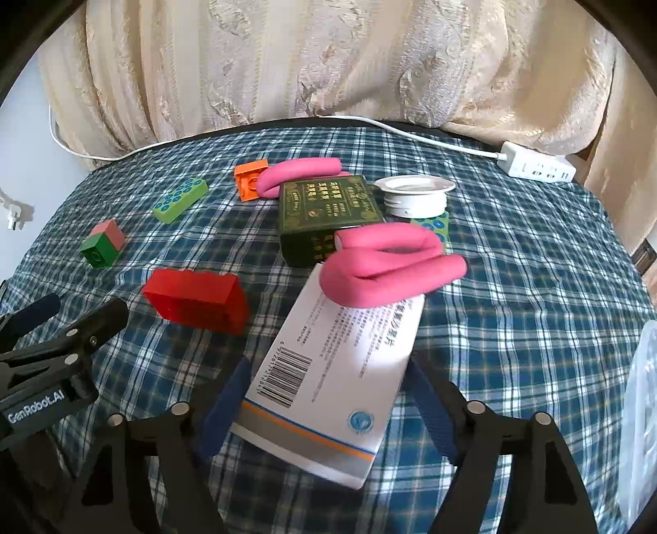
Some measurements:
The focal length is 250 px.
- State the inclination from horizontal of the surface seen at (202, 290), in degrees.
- around 1°
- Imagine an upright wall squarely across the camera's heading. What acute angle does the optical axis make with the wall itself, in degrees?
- around 40°
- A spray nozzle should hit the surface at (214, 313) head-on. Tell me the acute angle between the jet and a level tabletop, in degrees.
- around 8°
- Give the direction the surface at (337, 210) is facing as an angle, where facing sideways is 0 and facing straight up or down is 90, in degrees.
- around 89°
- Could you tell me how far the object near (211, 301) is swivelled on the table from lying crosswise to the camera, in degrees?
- around 7°
